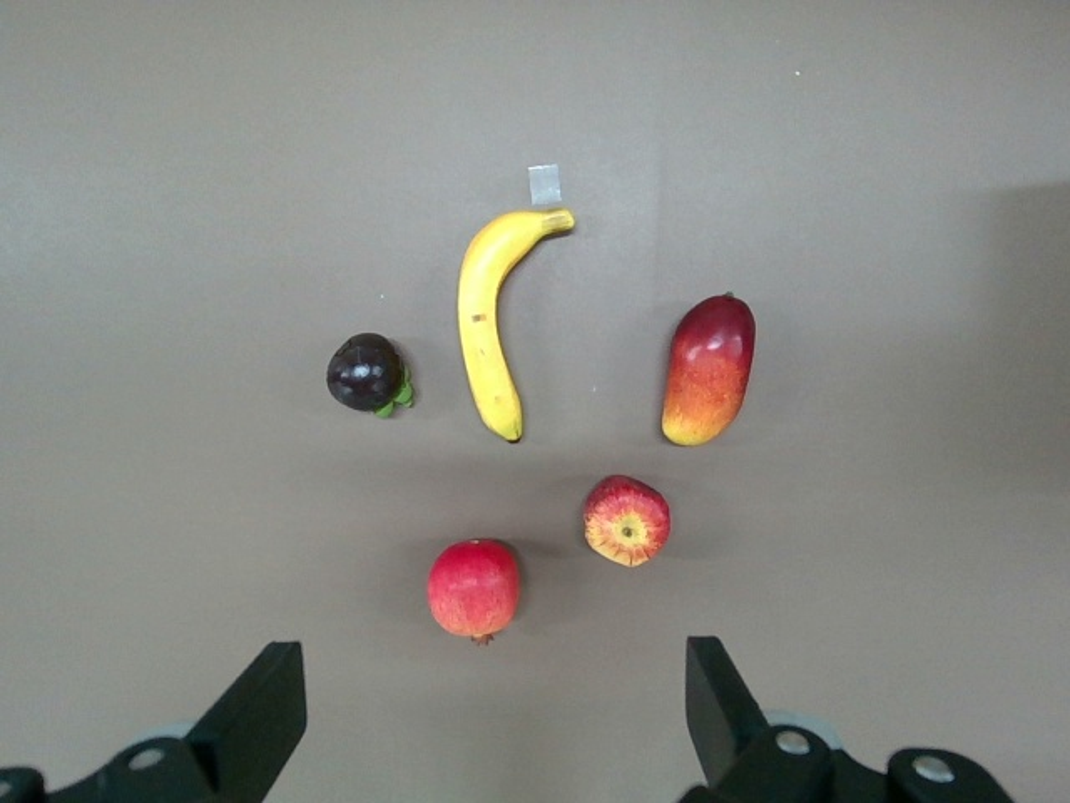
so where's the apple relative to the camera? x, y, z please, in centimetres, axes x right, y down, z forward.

(6.8, 8.6, 49.7)

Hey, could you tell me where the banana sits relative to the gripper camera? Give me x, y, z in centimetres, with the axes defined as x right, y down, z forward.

(-4.1, -6.9, 50.1)

